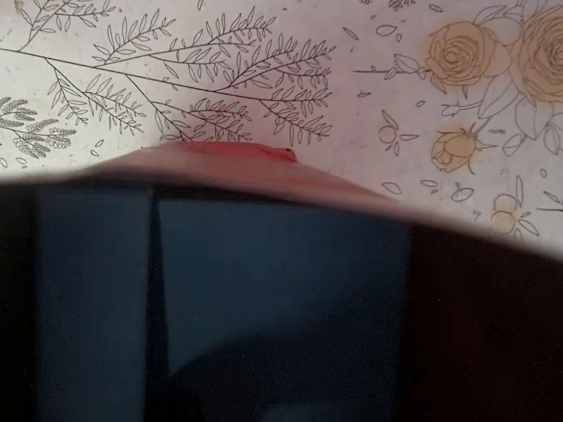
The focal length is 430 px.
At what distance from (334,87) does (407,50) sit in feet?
0.115

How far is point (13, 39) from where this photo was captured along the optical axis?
0.189m

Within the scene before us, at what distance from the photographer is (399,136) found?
0.217m

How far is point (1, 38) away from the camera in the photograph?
0.189m

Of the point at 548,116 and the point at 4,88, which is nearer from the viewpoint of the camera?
the point at 4,88

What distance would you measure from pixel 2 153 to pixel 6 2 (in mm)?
72

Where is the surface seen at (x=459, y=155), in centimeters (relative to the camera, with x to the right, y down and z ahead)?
(7.8, -2.5, 22.1)

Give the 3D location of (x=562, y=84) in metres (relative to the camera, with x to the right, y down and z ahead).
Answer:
(0.119, -0.053, 0.220)

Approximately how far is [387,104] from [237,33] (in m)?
0.076

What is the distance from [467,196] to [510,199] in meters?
0.018

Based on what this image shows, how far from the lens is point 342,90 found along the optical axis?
211 millimetres

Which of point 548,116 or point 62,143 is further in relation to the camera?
point 548,116

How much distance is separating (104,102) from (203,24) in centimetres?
6.1

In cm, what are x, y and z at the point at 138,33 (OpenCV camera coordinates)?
(-6.9, -8.1, 19.6)

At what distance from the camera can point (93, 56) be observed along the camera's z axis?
195 mm

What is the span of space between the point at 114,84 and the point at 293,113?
8.9 centimetres

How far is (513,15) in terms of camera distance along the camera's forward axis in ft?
0.698

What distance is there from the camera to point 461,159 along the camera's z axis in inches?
8.73

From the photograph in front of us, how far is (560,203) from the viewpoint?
22.9 centimetres

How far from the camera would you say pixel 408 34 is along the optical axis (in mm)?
209
